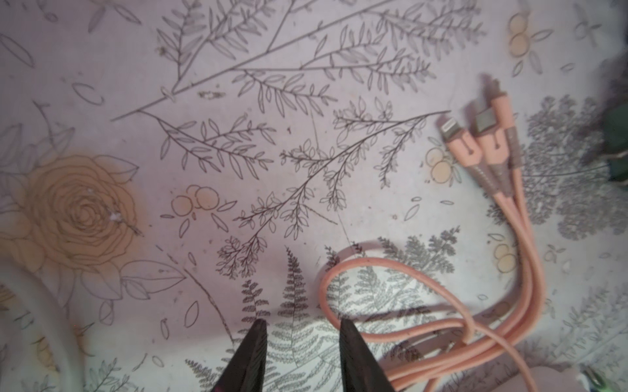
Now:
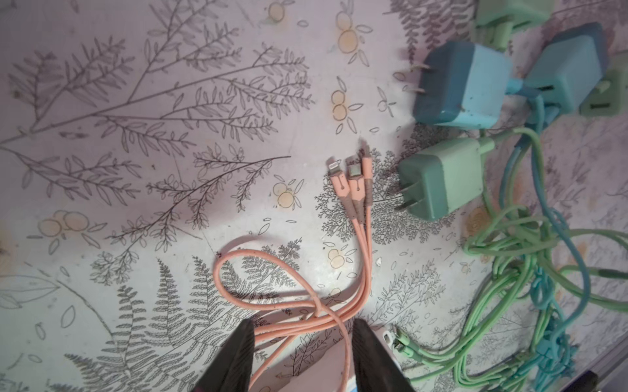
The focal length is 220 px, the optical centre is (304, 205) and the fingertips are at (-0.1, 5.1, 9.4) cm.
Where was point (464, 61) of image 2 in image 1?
out of view
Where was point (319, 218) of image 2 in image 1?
[484, 198]
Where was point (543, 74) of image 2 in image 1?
out of view
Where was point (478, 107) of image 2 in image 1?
out of view
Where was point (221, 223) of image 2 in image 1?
[360, 204]
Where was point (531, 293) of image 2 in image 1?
out of view
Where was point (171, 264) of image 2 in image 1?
[301, 255]
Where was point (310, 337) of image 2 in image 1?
[463, 372]
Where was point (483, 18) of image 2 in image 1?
out of view
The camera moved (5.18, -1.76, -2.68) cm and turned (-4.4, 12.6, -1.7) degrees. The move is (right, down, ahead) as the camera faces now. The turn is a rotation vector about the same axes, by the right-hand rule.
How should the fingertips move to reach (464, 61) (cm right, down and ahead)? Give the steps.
Match in image 1: out of view, so can't triangulate
Estimated depth ≈ 12.5 cm
Right of the camera ≈ 9.1 cm
Down from the camera ≈ -7.7 cm
From the fingertips = (right, down, depth) − fingertips = (9.1, -7.7, 12.5) − (-0.1, 5.1, 9.4) = (9.2, -12.8, 3.1) cm
Would the fingertips close on that exact spot? no
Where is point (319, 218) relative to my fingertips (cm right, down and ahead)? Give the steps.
Match in image 1: (484, 198)
Lens distortion: small
With the camera's turn undone = (484, 198) rotated by (4.4, -12.6, 1.7) degrees = (415, 187)
Parallax in x = 415 − 319 = 96 px
Pixels from centre = 415 − 304 = 111 px
Depth = (focal length × move right − pixels from centre × move ahead) / parallax = (220 × 5.18 − 111 × (-2.68)) / 96 = (1139.6 − (-297.48)) / 96 = 1437.08 / 96 = 15.0 cm
Right of the camera = (x − centre x) × depth / focal length = (319 − 304) × 15.0 / 220 = 1.0 cm
Down from the camera = (y − centre y) × depth / focal length = (218 − 205) × 15.0 / 220 = 0.9 cm
From the fingertips = (right, down, depth) − fingertips = (1.0, 0.9, 15.0) − (-0.1, 5.1, 9.4) = (1.1, -4.2, 5.6) cm
Would the fingertips close on that exact spot? no
